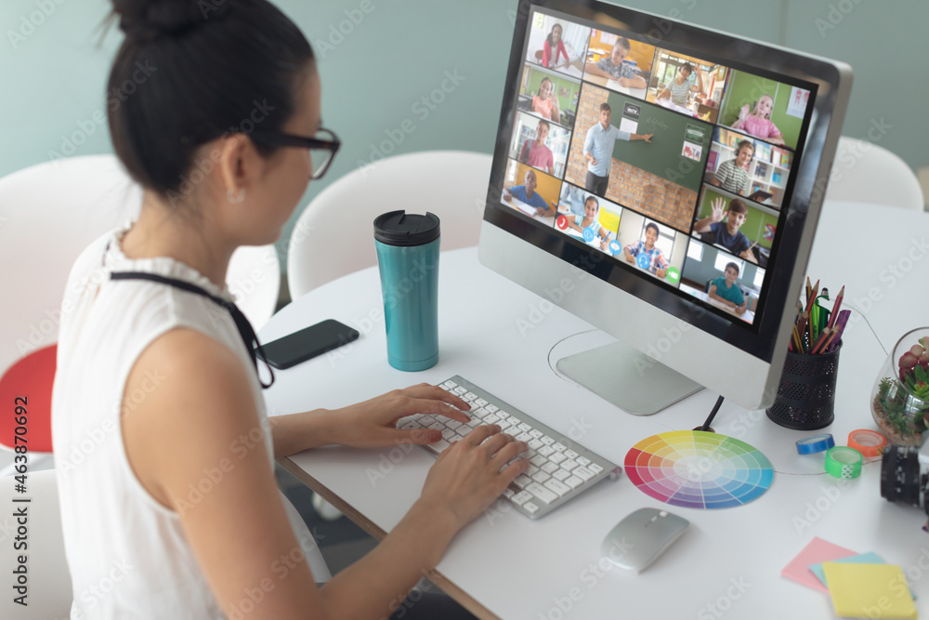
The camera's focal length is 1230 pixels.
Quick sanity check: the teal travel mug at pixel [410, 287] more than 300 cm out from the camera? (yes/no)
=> no
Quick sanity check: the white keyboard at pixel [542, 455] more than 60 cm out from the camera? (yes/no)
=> yes
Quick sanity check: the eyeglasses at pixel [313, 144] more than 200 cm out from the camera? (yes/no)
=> no
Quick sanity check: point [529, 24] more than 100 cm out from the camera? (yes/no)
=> yes
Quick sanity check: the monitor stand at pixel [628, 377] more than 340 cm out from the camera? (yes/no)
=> no
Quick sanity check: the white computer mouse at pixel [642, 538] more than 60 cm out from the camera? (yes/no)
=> yes
